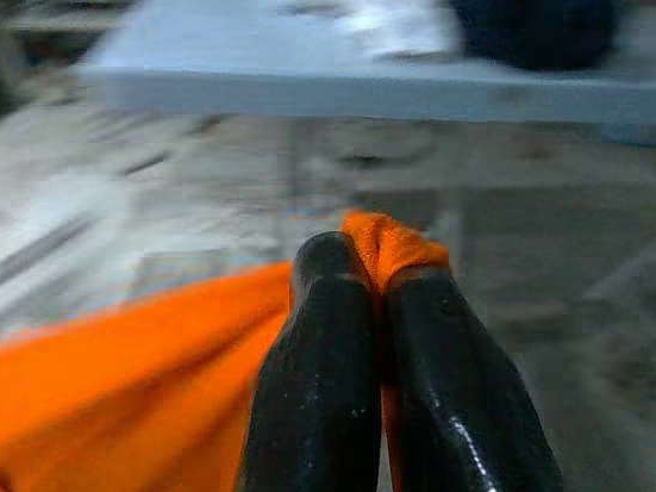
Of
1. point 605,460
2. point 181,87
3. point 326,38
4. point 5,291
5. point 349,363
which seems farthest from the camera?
point 5,291

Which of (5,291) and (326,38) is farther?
(5,291)

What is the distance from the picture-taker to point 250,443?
0.192 ft

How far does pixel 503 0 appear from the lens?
17.08 inches

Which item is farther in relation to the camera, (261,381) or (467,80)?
(467,80)

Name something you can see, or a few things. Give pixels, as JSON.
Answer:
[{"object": "orange cloth", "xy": [107, 418]}]

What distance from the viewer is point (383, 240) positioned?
9.1 centimetres

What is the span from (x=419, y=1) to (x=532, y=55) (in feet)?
0.40

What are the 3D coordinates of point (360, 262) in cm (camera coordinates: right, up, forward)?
(0.5, -0.3, 8.2)

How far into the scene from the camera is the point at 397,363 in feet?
0.21

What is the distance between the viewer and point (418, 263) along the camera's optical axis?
0.08m

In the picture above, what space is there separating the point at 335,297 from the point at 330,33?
49.0 cm

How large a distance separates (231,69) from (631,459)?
37.88 inches

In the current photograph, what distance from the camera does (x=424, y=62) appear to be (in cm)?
45.2

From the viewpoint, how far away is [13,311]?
1.08m

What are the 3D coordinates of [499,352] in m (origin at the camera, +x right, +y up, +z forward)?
(0.023, -0.014, 0.064)

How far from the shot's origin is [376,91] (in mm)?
429
